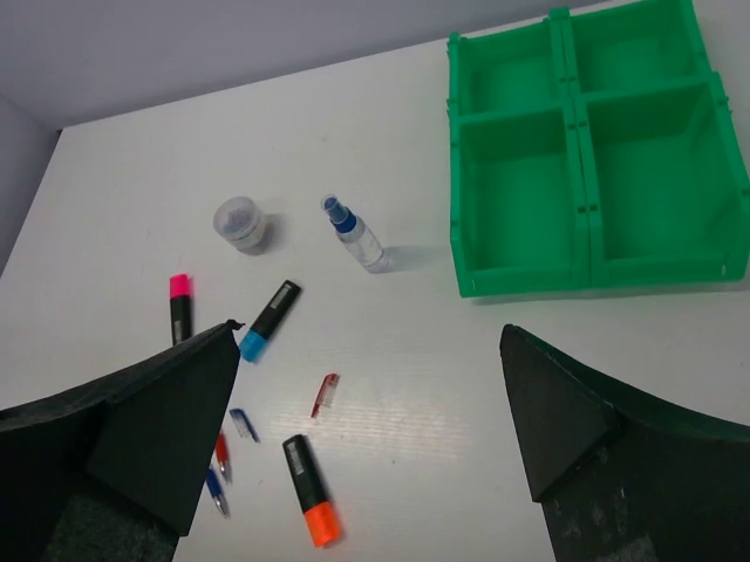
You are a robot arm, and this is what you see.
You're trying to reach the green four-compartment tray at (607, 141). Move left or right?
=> Right.
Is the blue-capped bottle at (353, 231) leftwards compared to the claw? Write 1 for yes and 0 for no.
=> 1
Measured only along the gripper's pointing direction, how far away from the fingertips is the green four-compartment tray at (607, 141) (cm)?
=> About 33.8 centimetres.
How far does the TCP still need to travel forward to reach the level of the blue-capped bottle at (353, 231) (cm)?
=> About 24.4 centimetres.
